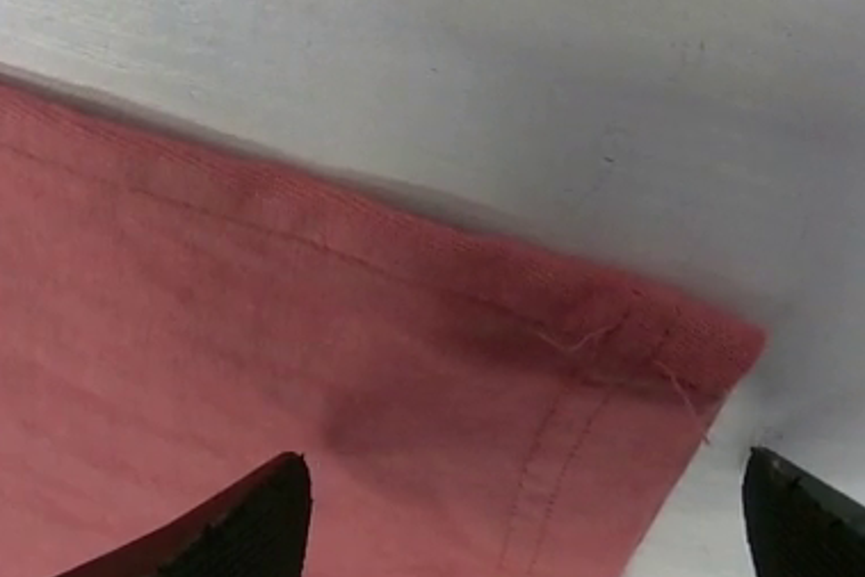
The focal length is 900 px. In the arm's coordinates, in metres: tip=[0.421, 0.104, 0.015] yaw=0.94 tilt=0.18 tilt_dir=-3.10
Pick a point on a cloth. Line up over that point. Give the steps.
Cloth: at (69, 318)
Where the gripper would land: (530, 432)
Gap right in the image ≈ -0.074 m
Gap up in the image ≈ 0.019 m
Image right, in the arm's axes = (cos(yaw), sin(yaw)) = (cos(0.94), sin(0.94)) = (0.590, 0.808)
Image up, in the arm's axes = (-sin(yaw), cos(yaw)) = (-0.808, 0.590)
Move = gap right × image right + gap up × image up = -0.074 × (0.590, 0.808) + 0.019 × (-0.808, 0.590) = (-0.059, -0.049) m
Goal = tip + move = (0.421, 0.104) + (-0.059, -0.049) = (0.362, 0.055) m
Length of the move = √((-0.059)² + (-0.049)²) = 0.077 m
Lined up to begin with (within 0.02 m)? 0.077 ≥ 0.02, so no
